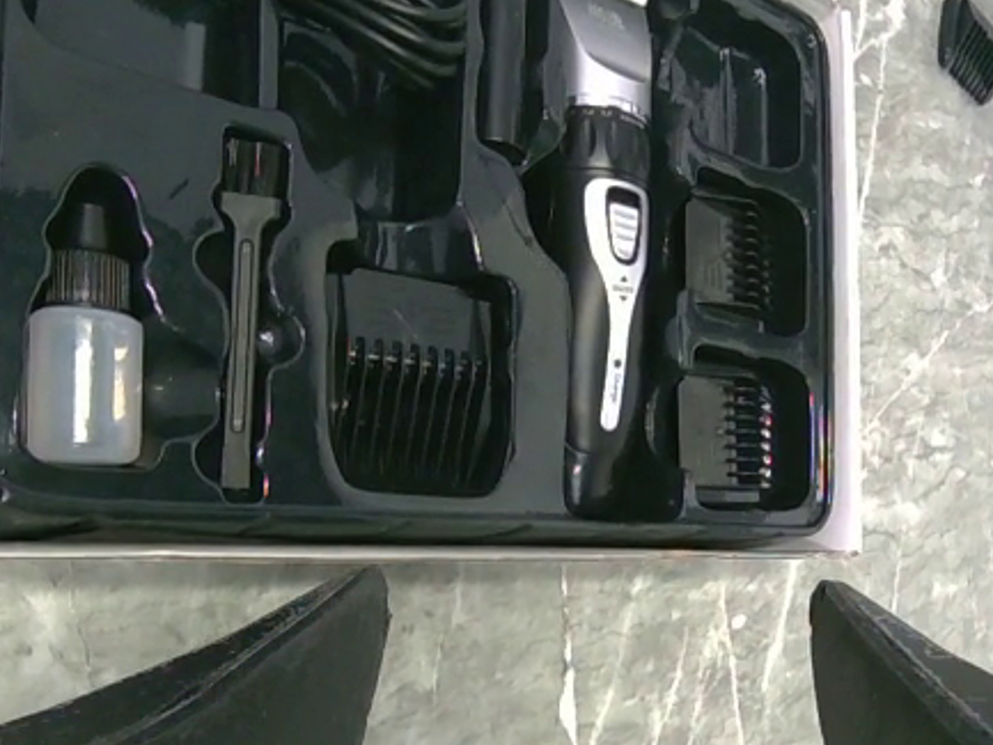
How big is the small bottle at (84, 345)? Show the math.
True span ≈ 5.4 cm
Edge pixels: (81, 463), (89, 202)
Apparent span = √((89 - 81)² + (463 - 202)²) = 261 px
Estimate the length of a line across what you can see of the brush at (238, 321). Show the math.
True span ≈ 8.0 cm
Edge pixels: (221, 484), (259, 140)
Apparent span = √((259 - 221)² + (484 - 140)²) = 346 px
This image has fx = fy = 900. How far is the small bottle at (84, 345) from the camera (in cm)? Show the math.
Depth = focal length · true span / apparent span = 900 · 5.4 / 261 = 18.6 cm
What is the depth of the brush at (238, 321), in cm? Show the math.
Depth = focal length · true span / apparent span = 900 · 8.0 / 346 = 20.8 cm
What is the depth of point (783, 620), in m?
0.385
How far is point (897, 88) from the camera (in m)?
0.459
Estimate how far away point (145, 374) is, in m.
0.189
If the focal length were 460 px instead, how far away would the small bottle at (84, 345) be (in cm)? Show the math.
Depth = focal length · true span / apparent span = 460 · 5.4 / 261 = 9.5 cm
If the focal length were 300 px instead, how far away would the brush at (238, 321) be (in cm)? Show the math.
Depth = focal length · true span / apparent span = 300 · 8.0 / 346 = 6.9 cm
